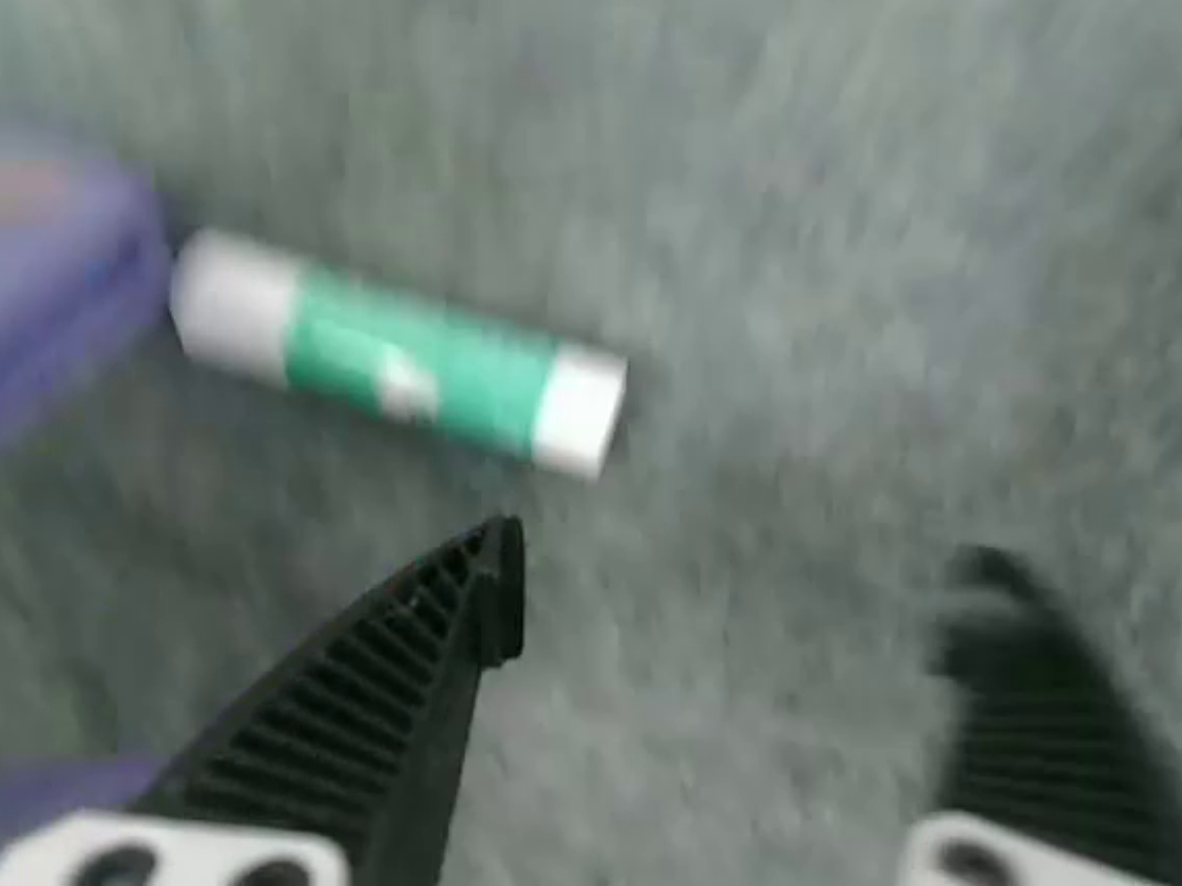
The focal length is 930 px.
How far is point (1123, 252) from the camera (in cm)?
18.6
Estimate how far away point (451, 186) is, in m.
0.189
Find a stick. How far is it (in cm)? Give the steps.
Position in the image: (399, 354)
Endpoints: (171, 283), (617, 422)
Span in the image = sqrt((617 - 171)^2 + (422 - 283)^2) = 467 px
Actual span ≈ 8.7 cm
Distance from the camera = focal length * actual span / span in the image = 930 * 8.7 / 467 = 17.3 cm
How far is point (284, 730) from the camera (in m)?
0.090
